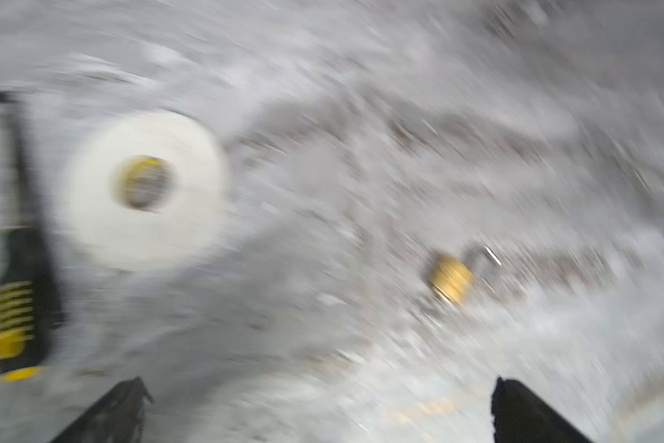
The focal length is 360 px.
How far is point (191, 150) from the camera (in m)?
0.285
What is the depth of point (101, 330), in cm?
24.5
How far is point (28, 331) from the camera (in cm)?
22.0
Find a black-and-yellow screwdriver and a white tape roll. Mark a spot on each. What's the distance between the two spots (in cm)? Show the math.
Black-and-yellow screwdriver: at (23, 300), depth ~ 22.7 cm
White tape roll: at (131, 239), depth ~ 25.9 cm
Difference in the image plane ~ 6.1 cm
Depth difference = 25.9 - 22.7 = 3.2 cm
Total distance = sqrt(difference in the image plane**2 + depth difference**2) = sqrt(6.1**2 + 3.2**2) = 6.9 cm
